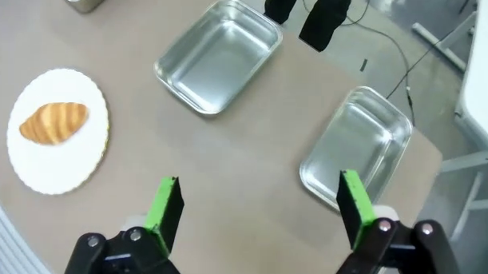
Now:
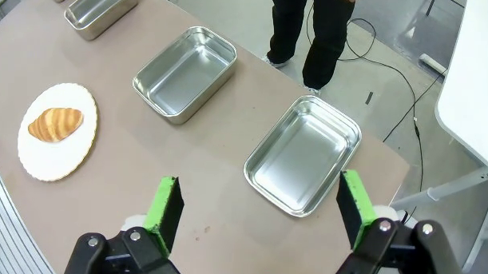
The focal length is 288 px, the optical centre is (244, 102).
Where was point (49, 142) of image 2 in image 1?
[49, 146]
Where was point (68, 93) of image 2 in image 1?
[66, 82]
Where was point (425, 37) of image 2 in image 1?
[416, 5]
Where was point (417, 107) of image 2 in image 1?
[410, 76]
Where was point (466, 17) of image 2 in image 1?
[482, 3]
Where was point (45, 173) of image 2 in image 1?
[49, 186]
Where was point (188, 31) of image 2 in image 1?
[217, 4]
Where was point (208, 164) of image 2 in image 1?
[252, 164]
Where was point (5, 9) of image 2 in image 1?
out of view
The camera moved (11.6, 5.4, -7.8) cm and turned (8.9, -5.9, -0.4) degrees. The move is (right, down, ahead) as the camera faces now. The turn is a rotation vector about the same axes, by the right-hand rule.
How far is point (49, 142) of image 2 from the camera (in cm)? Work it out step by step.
Match in image 1: (49, 146)
Lens distortion: too large to triangulate
Depth ≈ 49.4 cm
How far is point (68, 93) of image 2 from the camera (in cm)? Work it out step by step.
Match in image 1: (66, 82)
Lens distortion: too large to triangulate
Depth ≈ 55.1 cm
